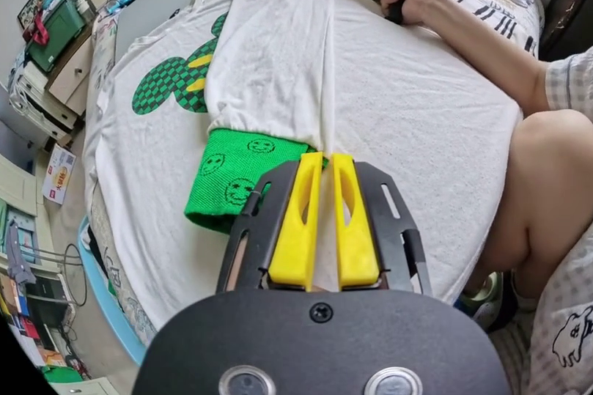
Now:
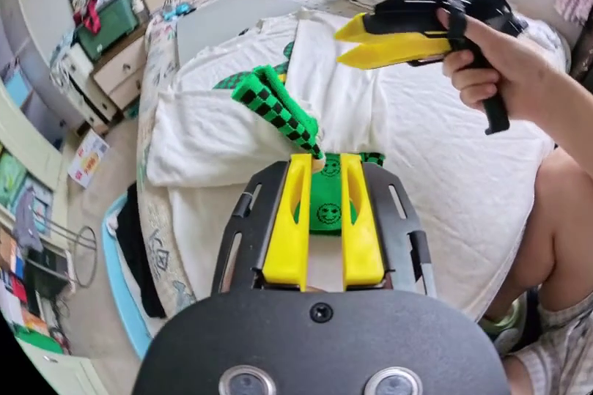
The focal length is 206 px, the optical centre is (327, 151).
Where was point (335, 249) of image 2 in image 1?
hidden
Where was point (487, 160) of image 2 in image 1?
[447, 136]
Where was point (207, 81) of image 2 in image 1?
[137, 76]
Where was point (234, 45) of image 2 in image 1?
[163, 31]
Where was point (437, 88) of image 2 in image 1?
[386, 49]
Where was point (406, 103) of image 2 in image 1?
[344, 71]
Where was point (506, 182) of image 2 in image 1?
[472, 162]
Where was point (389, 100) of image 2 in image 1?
[323, 70]
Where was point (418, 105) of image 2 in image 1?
[359, 73]
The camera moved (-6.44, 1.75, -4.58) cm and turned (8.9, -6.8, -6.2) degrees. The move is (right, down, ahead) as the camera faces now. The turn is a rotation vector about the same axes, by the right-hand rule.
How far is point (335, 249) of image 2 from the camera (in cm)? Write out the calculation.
In image 1: hidden, so can't triangulate
Depth by eye ≈ 20.3 cm
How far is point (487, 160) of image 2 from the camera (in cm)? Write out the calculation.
In image 1: (447, 136)
Lens distortion: too large to triangulate
Depth by eye ≈ 24.1 cm
